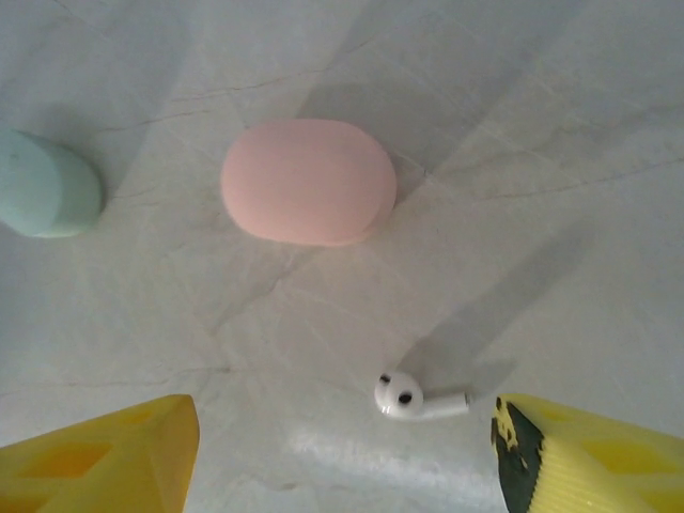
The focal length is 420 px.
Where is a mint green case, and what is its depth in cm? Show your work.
Pixel: (43, 185)
Edge pixels: (51, 142), (51, 237)
Apparent span = 237 - 142 = 95 px
Actual span: about 4.2 cm
Distance from the camera = focal length * actual span / apparent span = 420 * 4.2 / 95 = 18.6 cm
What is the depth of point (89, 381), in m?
0.21
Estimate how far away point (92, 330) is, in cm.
20.7
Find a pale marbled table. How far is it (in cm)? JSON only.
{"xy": [556, 128], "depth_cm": 13.1}
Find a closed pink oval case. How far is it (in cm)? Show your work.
Pixel: (308, 180)
Edge pixels: (220, 182), (397, 182)
Apparent span = 397 - 220 = 177 px
Actual span: about 6.1 cm
Distance from the camera = focal length * actual span / apparent span = 420 * 6.1 / 177 = 14.5 cm
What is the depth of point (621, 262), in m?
0.13
